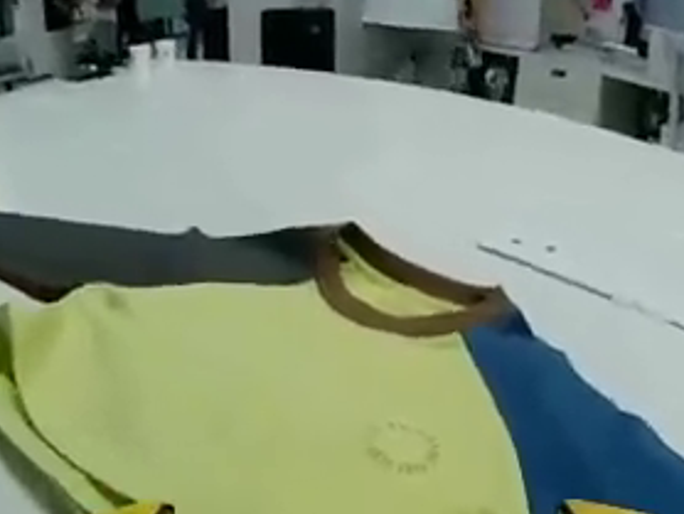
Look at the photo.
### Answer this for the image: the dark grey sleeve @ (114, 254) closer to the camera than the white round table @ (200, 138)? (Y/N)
Y

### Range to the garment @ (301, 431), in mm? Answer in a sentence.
I'd estimate 249 mm.

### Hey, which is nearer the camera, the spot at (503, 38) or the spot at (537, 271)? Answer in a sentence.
The spot at (537, 271) is closer.

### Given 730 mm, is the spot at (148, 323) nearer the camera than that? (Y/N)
Y

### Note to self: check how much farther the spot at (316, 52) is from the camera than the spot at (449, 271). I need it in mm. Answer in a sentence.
The spot at (316, 52) is farther by 2253 mm.

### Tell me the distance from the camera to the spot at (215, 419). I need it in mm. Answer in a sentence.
The spot at (215, 419) sits about 250 mm away.

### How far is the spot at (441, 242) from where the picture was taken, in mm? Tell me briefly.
447 mm, roughly.

